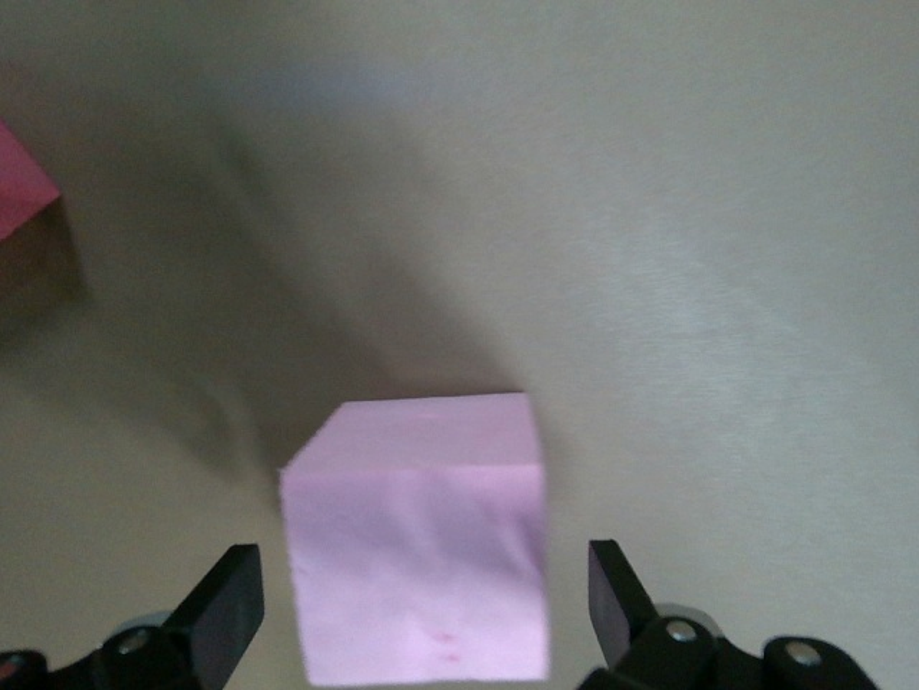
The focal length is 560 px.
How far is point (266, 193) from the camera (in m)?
0.174
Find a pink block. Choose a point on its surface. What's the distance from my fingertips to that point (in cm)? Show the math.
Where the fingertips would meet: pixel (426, 549), depth ≈ 16.4 cm
Pink block: pixel (412, 499), depth ≈ 12.7 cm
Ahead = object depth - fingertip depth = 12.7 - 16.4 = -3.7 cm
Right of the fingertips ≈ -0.1 cm
Down from the fingertips ≈ -2.5 cm
Total distance = √(ahead² + right² + down²) = √((-3.7)² + (-0.1)² + (-2.5)²) = 4.5 cm
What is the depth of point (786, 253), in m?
0.174
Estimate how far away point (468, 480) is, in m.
0.126
